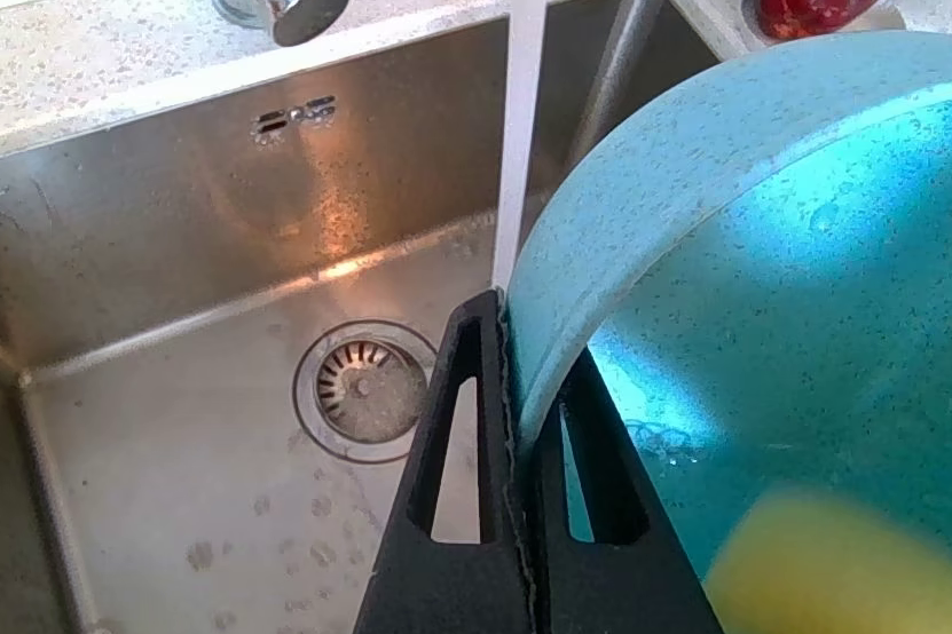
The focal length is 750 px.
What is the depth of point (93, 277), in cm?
49.4
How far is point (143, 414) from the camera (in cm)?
54.6
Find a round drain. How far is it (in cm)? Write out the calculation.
Location: (367, 364)
Edge pixels: (342, 457), (376, 321)
Span in pixels = sqrt((376 - 342)**2 + (457 - 321)**2) = 140 px
Actual span ~ 11.3 cm
Depth = focal length * actual span / span in pixels = 750 * 11.3 / 140 = 60.5 cm
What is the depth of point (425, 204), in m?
0.59
